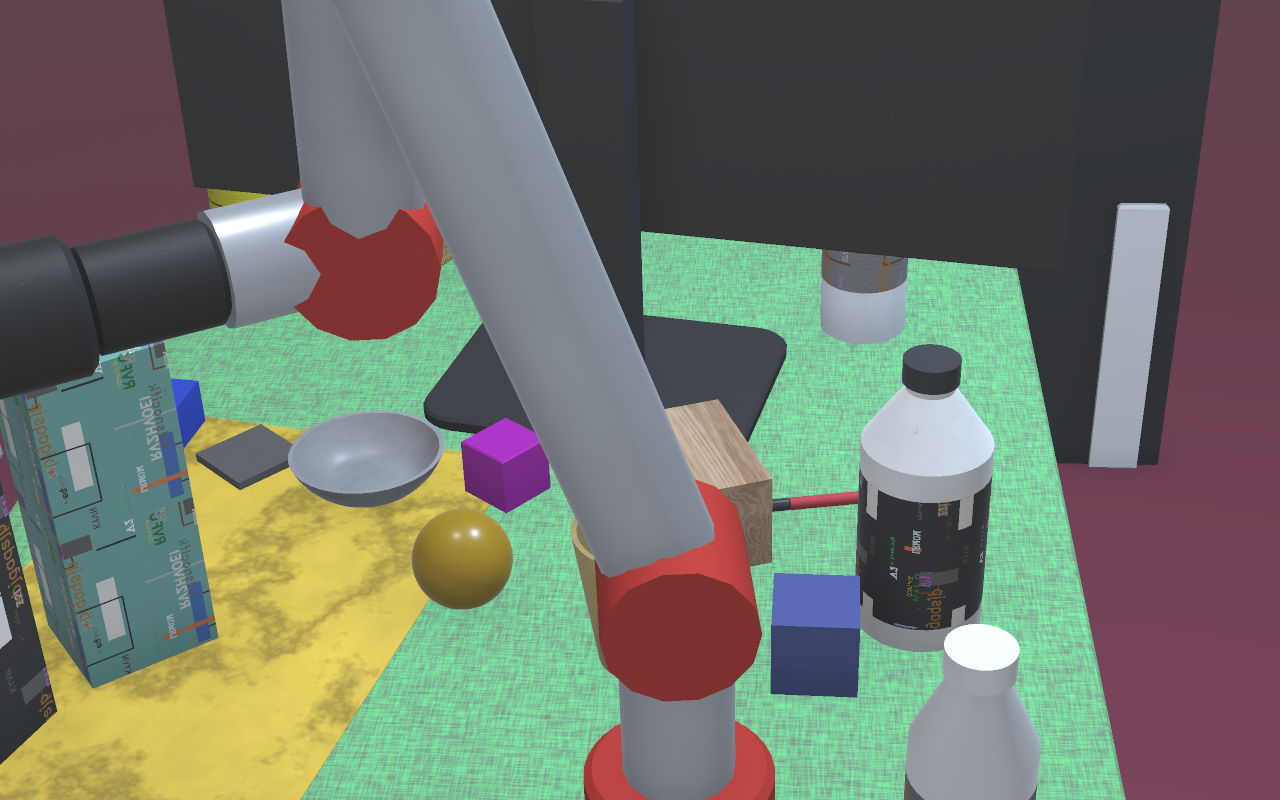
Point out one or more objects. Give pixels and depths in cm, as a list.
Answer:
- monitor [722, 145]: 113.6 cm
- bottle [974, 725]: 73.8 cm

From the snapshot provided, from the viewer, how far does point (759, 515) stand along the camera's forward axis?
3.446 ft

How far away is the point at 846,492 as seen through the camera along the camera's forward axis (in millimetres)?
1117

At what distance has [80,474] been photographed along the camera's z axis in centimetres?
92.9

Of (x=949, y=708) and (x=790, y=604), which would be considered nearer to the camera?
(x=949, y=708)

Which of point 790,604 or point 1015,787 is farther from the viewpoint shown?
point 790,604

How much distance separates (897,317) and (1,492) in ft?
2.10

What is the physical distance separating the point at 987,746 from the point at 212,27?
728 millimetres

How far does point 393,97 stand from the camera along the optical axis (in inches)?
26.52

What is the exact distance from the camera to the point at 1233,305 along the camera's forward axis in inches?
116.18

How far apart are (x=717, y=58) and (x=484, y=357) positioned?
0.28 m

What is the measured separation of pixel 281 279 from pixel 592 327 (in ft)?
0.49

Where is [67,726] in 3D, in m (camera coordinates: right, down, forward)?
(-0.300, 0.171, 0.962)

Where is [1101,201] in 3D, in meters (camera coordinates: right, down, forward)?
(0.592, -0.255, 2.357)

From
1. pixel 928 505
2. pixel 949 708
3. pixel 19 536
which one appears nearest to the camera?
pixel 949 708

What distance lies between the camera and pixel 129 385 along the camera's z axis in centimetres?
92.4

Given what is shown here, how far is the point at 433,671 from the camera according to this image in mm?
993

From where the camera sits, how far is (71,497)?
0.93 metres
